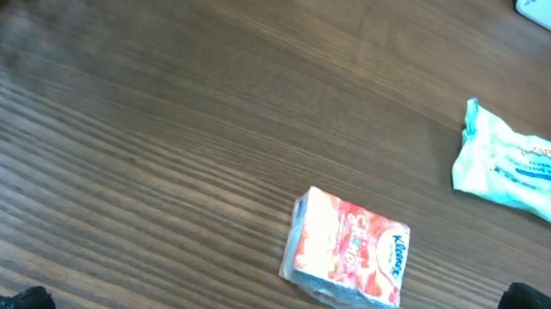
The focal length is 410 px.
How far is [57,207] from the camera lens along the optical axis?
0.220 meters

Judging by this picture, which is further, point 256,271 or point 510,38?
point 510,38

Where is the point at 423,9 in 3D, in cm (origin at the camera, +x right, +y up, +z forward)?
(15.5, 15.2, 42.6)

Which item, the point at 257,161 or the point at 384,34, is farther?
the point at 384,34

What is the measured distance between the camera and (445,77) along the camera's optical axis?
390mm

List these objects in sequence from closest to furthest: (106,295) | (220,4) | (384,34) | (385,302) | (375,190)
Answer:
(106,295), (385,302), (375,190), (220,4), (384,34)

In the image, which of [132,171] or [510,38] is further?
[510,38]

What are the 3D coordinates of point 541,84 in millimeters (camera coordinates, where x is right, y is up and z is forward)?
(299, 78, 448)

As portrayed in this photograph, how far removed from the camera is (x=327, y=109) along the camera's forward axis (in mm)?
317

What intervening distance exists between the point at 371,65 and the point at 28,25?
0.846ft

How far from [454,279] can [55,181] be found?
27.0 centimetres

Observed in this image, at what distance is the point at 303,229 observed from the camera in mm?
235

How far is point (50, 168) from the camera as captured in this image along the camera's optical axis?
22.7 cm

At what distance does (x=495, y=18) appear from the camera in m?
0.471

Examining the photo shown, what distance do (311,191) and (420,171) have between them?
123mm

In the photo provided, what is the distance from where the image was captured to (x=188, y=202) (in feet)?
0.807

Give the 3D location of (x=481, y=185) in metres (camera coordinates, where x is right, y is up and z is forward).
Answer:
(0.166, -0.025, 0.322)

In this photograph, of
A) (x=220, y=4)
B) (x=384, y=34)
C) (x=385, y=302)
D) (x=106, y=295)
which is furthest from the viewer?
(x=384, y=34)

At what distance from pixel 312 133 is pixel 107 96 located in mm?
141

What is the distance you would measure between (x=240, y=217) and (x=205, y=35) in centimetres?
14.1

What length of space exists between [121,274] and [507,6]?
522 mm

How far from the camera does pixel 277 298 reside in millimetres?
240

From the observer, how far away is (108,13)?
28.4cm
